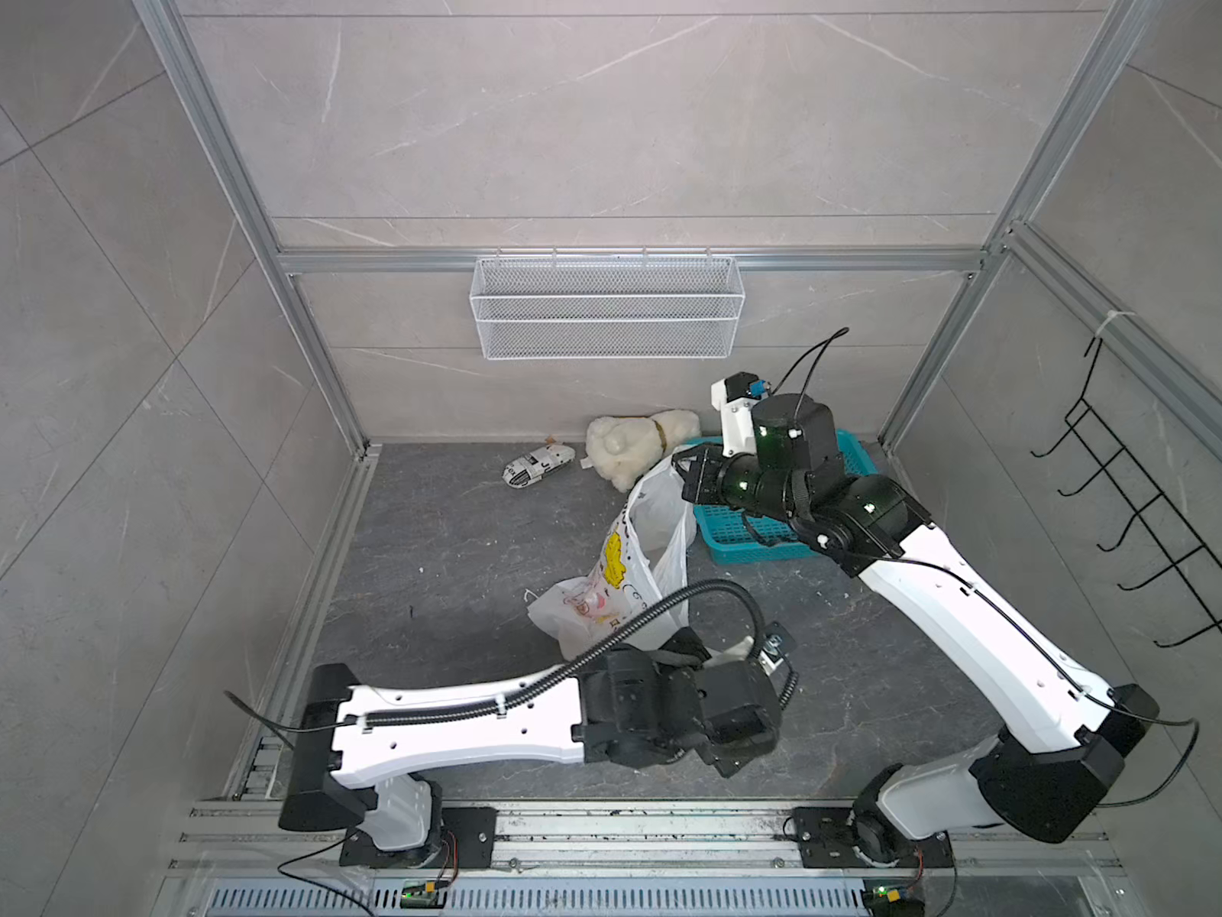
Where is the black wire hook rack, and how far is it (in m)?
(1185, 552), 0.645 m
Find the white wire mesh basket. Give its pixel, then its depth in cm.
(692, 313), 90.3 cm
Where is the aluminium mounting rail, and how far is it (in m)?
(1042, 838), 0.440 m
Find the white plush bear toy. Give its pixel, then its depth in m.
(621, 449), 1.064 m
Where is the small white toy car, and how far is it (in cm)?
(529, 468), 113.7 cm
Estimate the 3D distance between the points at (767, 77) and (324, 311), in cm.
82.1
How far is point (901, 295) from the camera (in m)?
1.00
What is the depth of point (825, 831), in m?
0.75
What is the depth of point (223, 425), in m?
0.84
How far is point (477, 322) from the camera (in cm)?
90.3
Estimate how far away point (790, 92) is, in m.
0.76
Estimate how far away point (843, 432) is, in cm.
109.8
